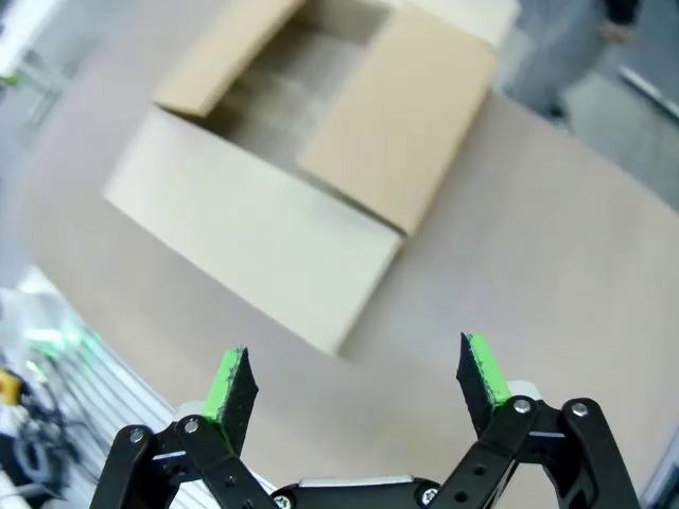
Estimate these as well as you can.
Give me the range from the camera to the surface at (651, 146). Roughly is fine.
121 cm
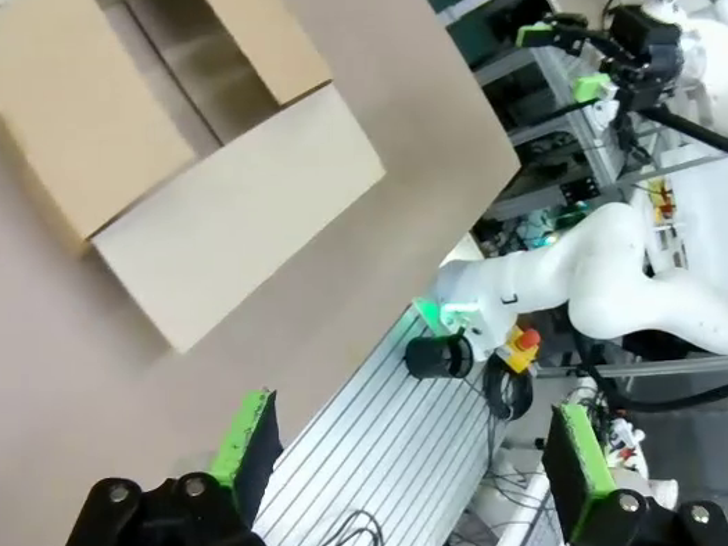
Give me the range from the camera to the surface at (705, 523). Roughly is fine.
8 cm
